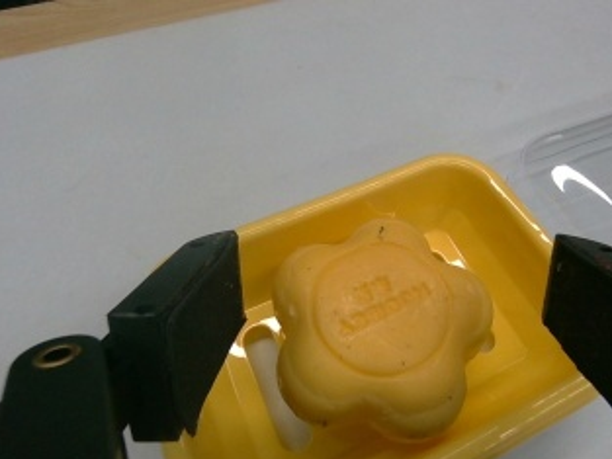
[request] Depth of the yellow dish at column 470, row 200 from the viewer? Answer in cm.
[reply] 15.8cm
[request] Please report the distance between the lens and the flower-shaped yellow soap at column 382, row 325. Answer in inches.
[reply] 4.4in
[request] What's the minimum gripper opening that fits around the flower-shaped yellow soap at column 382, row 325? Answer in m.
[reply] 0.058m
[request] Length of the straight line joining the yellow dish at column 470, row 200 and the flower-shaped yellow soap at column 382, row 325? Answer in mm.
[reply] 69mm
